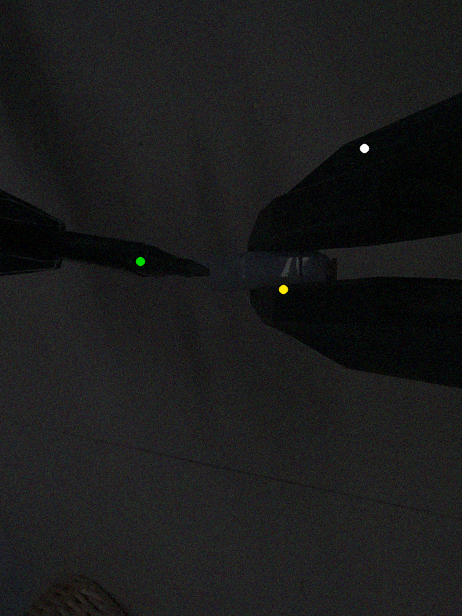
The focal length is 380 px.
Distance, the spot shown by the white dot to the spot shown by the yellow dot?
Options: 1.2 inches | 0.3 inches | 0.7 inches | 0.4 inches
1.2 inches
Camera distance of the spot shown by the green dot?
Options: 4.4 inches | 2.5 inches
4.4 inches
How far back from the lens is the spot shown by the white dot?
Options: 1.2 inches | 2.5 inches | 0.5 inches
2.5 inches
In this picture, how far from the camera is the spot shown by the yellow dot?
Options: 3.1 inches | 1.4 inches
3.1 inches
